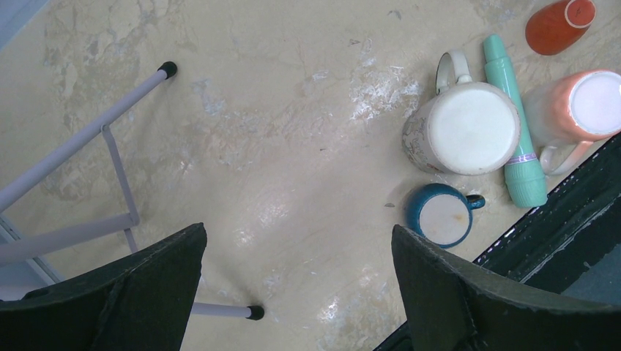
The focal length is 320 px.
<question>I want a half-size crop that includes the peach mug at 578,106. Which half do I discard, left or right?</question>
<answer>left</answer>
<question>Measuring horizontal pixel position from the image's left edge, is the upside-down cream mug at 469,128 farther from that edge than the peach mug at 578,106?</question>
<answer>no</answer>
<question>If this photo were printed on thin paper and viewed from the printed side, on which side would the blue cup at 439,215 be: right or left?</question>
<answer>right</answer>
